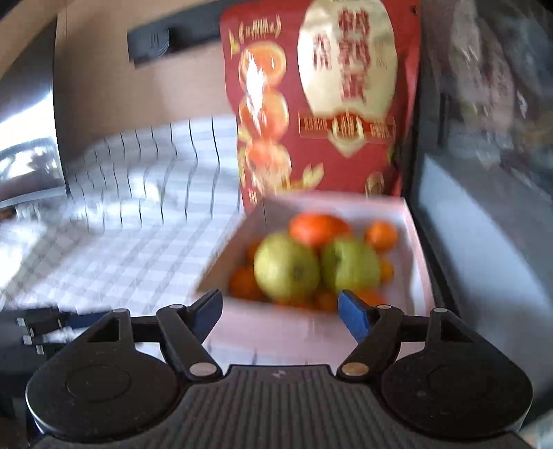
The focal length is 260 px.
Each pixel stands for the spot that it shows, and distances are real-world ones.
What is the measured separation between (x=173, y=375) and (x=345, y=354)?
16.5cm

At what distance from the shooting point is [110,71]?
0.380 meters

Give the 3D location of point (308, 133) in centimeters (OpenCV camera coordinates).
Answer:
(3.5, -12.2, 30.1)

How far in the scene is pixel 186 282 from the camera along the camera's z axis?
0.313 metres

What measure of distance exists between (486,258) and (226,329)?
0.226 m

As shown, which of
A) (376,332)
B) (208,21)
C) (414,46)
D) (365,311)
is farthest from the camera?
(208,21)

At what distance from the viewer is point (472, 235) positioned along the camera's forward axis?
0.184m

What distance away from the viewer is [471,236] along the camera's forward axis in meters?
0.186

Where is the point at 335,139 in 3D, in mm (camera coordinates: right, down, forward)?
(66, -112, 293)

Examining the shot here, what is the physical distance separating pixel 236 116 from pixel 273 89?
3.31 inches

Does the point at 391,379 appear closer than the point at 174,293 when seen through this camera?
Yes

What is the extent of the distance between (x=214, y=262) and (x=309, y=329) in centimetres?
11.0

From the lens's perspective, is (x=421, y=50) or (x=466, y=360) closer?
(x=466, y=360)

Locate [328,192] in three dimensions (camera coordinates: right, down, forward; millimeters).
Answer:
(63, -52, 329)

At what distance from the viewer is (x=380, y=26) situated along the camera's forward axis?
210 mm

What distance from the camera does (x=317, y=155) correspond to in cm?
31.1

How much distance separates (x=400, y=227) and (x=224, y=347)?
0.257 m

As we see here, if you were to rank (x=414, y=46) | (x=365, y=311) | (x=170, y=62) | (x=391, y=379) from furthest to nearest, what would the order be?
(x=170, y=62) → (x=414, y=46) → (x=365, y=311) → (x=391, y=379)

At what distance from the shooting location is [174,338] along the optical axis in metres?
0.069

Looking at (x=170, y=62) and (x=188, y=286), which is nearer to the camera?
(x=188, y=286)

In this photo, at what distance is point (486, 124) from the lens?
0.701 ft

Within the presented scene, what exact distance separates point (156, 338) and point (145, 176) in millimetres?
447

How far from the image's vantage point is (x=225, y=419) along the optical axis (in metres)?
0.040
